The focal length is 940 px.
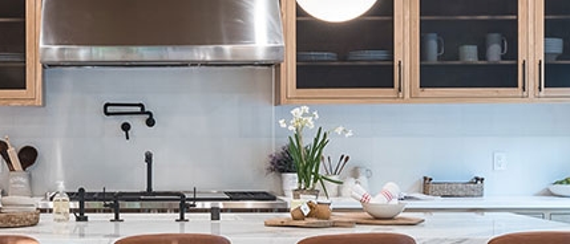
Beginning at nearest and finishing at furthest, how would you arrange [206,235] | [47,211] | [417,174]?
1. [206,235]
2. [47,211]
3. [417,174]

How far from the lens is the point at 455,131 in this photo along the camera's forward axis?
18.2 ft

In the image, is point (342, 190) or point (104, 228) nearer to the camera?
point (104, 228)

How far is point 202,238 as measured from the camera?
9.10ft

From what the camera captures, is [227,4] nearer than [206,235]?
No

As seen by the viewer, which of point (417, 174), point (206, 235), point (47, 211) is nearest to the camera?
point (206, 235)

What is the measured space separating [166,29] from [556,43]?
211 centimetres

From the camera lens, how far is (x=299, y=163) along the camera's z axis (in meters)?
4.97

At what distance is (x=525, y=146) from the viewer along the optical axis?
559cm

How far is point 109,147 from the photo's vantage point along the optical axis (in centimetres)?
533

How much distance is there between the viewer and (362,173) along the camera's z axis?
17.7 ft

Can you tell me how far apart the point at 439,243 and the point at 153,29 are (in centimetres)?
227

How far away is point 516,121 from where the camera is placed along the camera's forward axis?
18.3 ft

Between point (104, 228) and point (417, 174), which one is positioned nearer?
point (104, 228)

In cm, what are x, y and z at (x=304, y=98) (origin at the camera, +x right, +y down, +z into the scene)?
(10, -12, 510)

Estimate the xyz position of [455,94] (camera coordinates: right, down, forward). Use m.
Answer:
(0.90, -0.15, 5.19)

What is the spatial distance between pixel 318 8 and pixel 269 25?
1.85 metres

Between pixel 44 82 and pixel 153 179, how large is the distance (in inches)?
32.6

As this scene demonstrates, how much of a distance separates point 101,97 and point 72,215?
6.01 feet

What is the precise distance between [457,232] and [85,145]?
8.96ft

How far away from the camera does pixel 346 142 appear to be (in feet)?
18.0

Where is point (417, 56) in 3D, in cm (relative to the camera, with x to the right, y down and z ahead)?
(71, -35, 517)

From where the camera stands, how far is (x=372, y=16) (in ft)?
17.0
